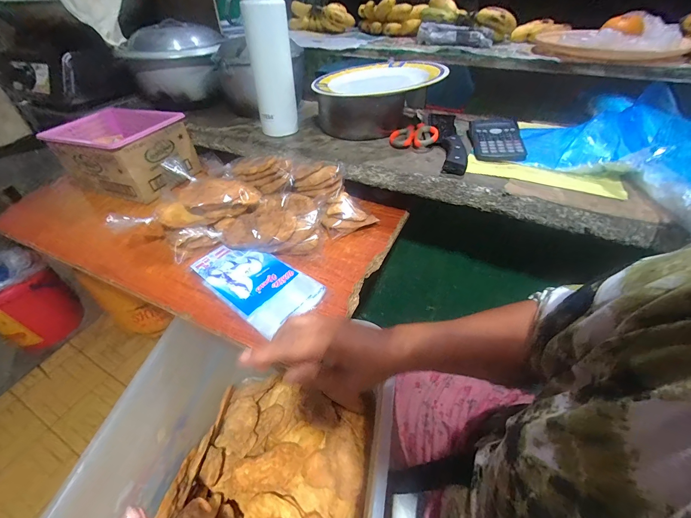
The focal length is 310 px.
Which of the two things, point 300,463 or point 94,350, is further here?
point 94,350

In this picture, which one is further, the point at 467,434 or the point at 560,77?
the point at 560,77

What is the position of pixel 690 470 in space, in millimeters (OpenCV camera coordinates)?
(176, 108, 159)

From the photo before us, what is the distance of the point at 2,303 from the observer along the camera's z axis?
1.087 meters

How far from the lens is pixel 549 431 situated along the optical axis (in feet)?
0.752

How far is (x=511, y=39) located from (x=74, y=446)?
1.633 meters

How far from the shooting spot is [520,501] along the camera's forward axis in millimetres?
236

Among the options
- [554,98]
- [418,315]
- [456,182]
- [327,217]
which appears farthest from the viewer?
[418,315]

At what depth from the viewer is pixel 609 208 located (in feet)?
1.300

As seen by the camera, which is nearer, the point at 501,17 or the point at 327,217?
the point at 327,217

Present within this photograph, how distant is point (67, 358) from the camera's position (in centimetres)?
114.9

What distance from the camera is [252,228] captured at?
47.2 centimetres

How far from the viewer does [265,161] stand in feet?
1.681

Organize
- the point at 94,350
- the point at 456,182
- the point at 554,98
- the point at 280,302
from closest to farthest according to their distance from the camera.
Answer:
the point at 280,302, the point at 456,182, the point at 554,98, the point at 94,350

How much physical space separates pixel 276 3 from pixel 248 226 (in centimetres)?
35.3

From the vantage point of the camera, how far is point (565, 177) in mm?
451

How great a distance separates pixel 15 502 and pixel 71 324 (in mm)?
659

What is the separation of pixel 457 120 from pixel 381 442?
61.5 centimetres

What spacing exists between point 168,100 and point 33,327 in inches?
43.44

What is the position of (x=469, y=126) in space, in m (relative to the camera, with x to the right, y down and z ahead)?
(0.242, -0.260, 0.611)

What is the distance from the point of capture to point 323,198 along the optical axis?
51.7 centimetres

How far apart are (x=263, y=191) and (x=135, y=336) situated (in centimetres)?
109.3

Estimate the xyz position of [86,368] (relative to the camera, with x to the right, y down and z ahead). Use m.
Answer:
(-0.936, 0.396, 1.124)
